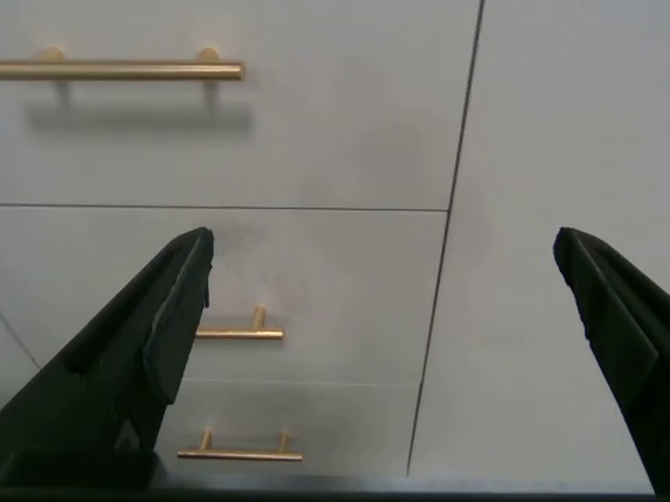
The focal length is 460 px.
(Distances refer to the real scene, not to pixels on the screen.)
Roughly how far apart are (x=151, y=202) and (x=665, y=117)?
34.5 cm

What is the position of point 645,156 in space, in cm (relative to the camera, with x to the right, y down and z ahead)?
(20.8, -6.3, 29.5)

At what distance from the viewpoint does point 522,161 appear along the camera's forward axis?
0.986 feet

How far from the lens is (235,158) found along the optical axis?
302mm

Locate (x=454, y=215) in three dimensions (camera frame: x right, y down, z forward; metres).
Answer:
(0.088, -0.026, 0.332)

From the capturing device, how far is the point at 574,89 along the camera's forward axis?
0.266m

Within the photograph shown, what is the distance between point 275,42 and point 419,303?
0.243 m

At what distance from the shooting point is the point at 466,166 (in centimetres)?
30.5

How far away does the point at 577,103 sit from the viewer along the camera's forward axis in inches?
10.70

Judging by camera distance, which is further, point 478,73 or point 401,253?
point 401,253

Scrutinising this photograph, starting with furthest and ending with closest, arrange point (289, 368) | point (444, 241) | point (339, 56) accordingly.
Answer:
1. point (289, 368)
2. point (444, 241)
3. point (339, 56)

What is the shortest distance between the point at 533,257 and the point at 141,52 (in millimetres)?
309

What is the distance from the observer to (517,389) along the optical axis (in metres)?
0.495

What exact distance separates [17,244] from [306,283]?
8.86 inches

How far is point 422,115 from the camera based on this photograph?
280 millimetres

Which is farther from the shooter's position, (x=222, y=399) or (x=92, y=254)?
(x=222, y=399)

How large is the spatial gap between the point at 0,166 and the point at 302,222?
0.203 m

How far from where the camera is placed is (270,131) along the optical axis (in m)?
0.289

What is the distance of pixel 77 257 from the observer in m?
0.366

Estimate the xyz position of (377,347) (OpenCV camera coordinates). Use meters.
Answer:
(0.042, 0.095, 0.445)

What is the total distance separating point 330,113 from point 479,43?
94 millimetres

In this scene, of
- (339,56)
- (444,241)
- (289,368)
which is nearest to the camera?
(339,56)
